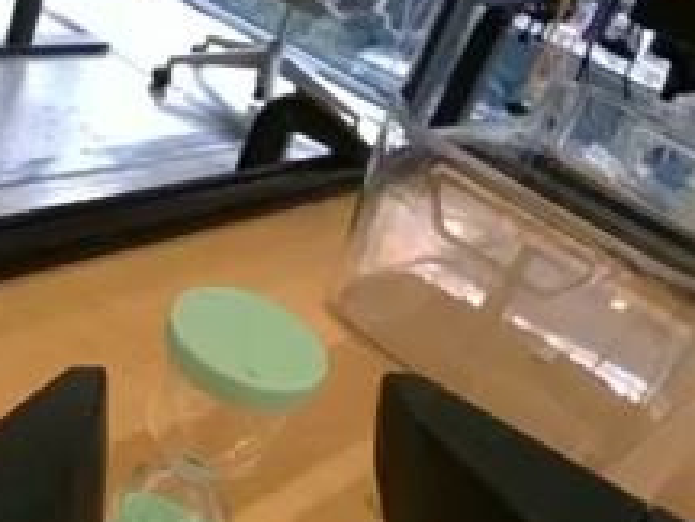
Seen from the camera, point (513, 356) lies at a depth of 48.3 cm.
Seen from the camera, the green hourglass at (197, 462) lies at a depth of 28.5 cm.
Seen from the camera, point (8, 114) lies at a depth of 263.6 cm.
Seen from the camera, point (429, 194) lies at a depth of 47.6 cm.
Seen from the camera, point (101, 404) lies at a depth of 9.6 cm.
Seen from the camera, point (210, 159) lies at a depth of 289.4 cm.
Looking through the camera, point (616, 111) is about 67.1 cm away.
